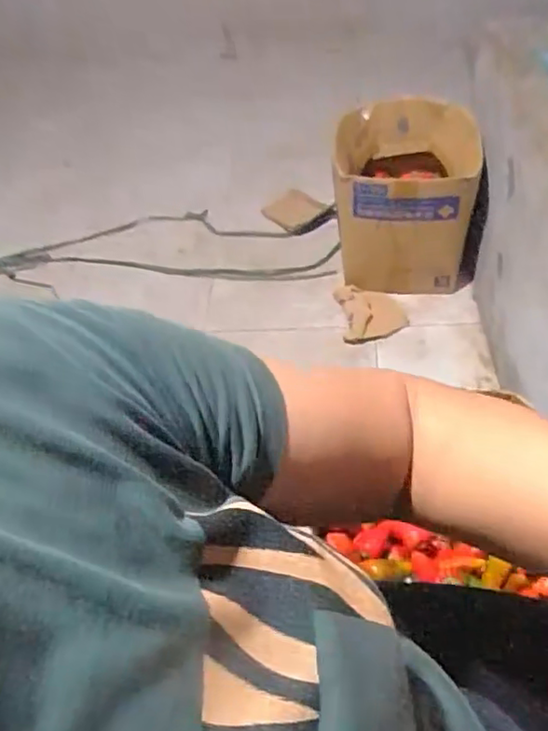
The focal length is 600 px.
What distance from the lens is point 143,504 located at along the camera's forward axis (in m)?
0.190

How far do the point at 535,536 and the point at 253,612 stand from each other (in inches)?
5.83

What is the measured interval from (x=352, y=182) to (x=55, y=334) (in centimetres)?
118.1

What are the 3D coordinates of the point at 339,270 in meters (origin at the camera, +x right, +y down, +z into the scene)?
(0.172, -0.246, 1.579)

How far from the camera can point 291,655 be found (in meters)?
0.197

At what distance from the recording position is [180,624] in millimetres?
184

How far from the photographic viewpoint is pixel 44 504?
0.177 metres

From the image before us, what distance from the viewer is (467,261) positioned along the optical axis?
1356 millimetres

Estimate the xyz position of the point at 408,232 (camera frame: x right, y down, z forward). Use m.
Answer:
(0.302, -0.297, 1.356)

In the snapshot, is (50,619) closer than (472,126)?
Yes

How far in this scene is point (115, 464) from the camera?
0.625 ft

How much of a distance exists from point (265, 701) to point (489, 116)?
1463 mm

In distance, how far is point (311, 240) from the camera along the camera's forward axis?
5.534 feet

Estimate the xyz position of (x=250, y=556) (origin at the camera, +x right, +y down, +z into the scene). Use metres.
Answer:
(-0.008, 0.066, 0.207)

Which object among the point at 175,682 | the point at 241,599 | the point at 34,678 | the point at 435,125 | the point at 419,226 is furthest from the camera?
the point at 435,125

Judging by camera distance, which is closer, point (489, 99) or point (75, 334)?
point (75, 334)

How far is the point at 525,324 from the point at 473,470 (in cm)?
79.0

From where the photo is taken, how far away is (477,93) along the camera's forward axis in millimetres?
1377

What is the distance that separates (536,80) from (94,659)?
4.400ft

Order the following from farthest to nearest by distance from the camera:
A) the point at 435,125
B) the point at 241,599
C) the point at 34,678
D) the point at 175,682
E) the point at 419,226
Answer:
the point at 435,125 → the point at 419,226 → the point at 241,599 → the point at 175,682 → the point at 34,678

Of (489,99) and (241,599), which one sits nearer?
(241,599)

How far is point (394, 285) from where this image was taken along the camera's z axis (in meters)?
1.441

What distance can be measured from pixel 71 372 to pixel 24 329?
0.072 feet
